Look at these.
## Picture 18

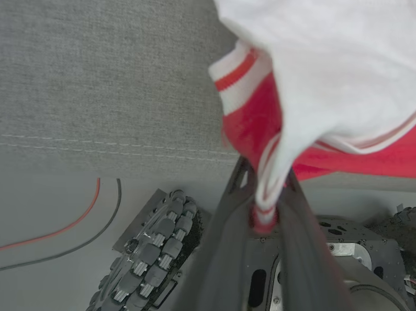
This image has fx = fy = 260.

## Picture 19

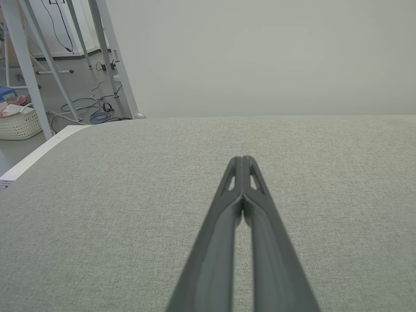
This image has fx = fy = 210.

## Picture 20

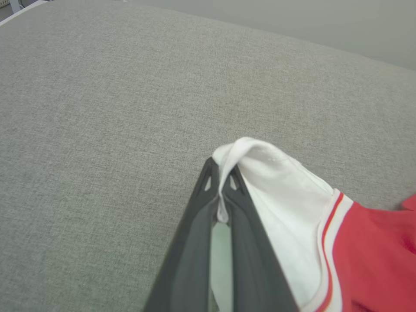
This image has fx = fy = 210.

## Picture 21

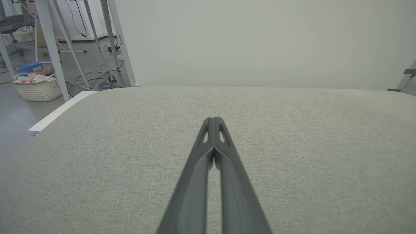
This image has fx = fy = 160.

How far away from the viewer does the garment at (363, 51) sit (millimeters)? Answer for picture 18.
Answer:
approx. 113 millimetres
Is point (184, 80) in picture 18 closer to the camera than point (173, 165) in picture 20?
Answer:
yes
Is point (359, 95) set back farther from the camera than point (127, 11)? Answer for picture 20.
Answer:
no
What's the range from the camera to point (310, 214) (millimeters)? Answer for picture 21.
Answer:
approx. 186 millimetres
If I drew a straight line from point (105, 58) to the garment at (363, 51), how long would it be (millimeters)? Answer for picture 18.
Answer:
approx. 133 millimetres
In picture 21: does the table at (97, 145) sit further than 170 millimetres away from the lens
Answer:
yes
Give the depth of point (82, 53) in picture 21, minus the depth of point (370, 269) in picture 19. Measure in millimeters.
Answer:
1928 millimetres
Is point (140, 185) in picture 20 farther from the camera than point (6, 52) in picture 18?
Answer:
yes
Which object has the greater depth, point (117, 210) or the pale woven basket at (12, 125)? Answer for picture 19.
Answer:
the pale woven basket at (12, 125)
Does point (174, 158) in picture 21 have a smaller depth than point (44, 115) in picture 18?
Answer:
no
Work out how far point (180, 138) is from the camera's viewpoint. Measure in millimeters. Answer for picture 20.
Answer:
approx. 196 millimetres
